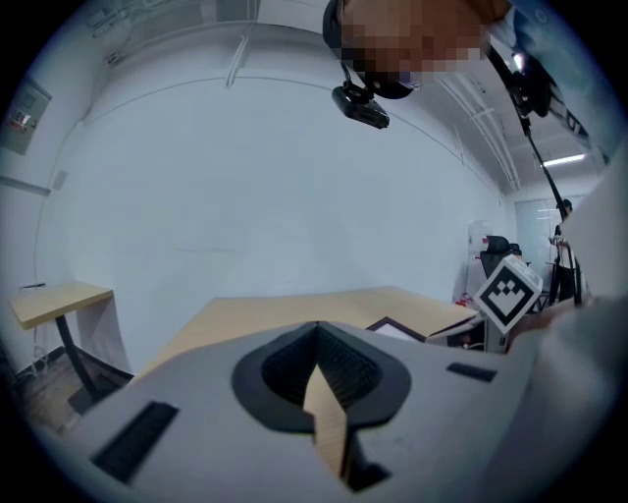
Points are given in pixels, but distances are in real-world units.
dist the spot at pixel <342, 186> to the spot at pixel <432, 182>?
69.7cm

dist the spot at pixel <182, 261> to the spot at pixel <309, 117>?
92.9cm

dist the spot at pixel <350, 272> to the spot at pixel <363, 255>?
11.0cm

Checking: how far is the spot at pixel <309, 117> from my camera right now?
58.9cm

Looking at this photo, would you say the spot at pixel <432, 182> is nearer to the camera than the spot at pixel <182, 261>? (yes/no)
No

